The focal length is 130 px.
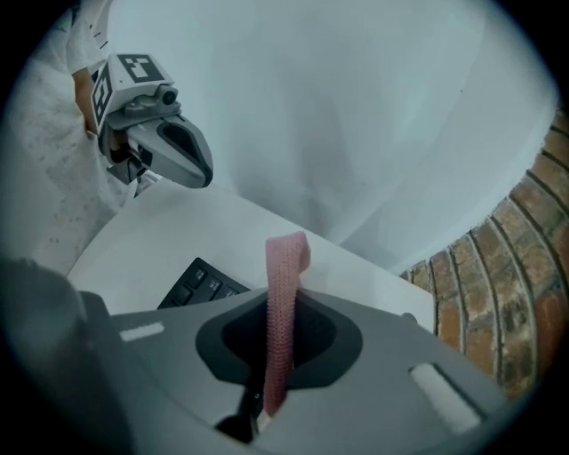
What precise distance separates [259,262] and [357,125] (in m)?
0.268

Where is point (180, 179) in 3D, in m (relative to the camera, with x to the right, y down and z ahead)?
(-0.112, -0.046, 0.118)

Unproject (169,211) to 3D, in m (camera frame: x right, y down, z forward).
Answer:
(-0.187, -0.019, 0.177)

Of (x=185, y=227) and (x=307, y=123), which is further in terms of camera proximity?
(x=307, y=123)

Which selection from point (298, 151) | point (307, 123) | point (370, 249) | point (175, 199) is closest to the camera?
point (175, 199)

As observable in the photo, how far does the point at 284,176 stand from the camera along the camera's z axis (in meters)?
0.331

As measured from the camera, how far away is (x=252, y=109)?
25.4cm

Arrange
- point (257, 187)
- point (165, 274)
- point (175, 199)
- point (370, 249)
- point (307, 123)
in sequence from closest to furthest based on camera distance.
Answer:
point (165, 274) → point (175, 199) → point (307, 123) → point (370, 249) → point (257, 187)

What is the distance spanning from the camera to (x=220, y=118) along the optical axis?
310mm

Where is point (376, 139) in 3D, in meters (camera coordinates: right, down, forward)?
(0.156, -0.143, 0.183)

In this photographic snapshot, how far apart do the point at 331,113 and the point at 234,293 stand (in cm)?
30.1

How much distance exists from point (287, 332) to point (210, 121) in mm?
525

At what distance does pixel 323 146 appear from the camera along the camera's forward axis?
0.240 meters

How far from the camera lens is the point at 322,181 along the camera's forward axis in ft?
0.954

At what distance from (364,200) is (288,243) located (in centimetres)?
24.3

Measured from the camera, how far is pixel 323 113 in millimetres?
199

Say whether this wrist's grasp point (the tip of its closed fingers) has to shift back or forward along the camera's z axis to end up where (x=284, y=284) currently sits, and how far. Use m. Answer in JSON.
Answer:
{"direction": "back", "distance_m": 0.024}

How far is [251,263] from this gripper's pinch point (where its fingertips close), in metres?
0.064

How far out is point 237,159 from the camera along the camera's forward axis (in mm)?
373

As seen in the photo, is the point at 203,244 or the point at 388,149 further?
the point at 388,149

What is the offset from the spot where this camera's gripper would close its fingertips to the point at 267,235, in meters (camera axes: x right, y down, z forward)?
(-0.019, -0.034, 0.082)

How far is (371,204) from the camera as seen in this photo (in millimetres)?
261

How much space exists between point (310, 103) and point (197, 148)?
0.210 metres

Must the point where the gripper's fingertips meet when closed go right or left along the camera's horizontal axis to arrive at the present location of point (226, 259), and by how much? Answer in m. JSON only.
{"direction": "left", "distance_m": 0.066}

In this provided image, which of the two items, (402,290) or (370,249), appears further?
(370,249)

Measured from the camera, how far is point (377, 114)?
0.156 m

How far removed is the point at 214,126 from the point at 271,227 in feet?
1.284
